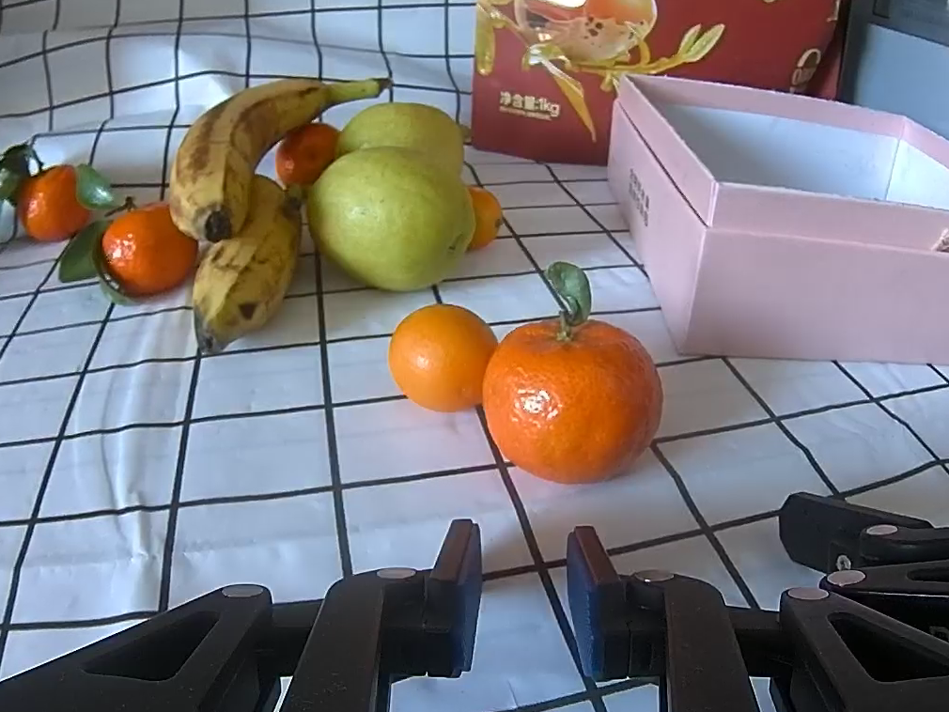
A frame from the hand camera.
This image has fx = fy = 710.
Q1. will need to grip the green pear near (x=387, y=216), how wide is it
Give it in cm. A rough figure will do. Use a full sentence.
A1. The true width of the green pear near (x=387, y=216) is 6 centimetres.

Q2. Between the pink box near (x=789, y=224) and the banana near (x=241, y=280), how far is it? Give it in cm. A rough figure will do. Use a full sentence.
A2. A string stretched from the banana near (x=241, y=280) to the pink box near (x=789, y=224) would measure 19 centimetres.

Q3. Estimate how far from the lens the green pear near (x=387, y=216) is. Give it in cm. A rough figure will do. Use a full sentence.
A3. The green pear near (x=387, y=216) lies at roughly 25 centimetres from the camera.

